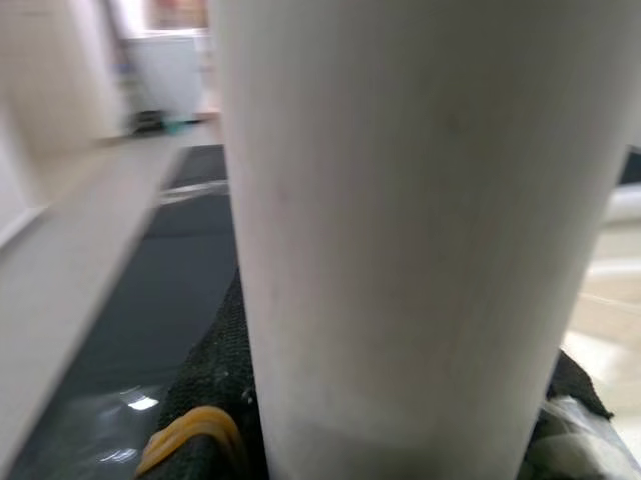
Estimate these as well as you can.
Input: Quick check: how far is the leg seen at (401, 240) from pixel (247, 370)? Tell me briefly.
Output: Roughly 0.033 m.
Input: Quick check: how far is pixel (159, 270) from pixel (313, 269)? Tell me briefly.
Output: Roughly 0.367 m.
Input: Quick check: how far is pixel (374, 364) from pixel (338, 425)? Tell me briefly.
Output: Roughly 0.014 m.
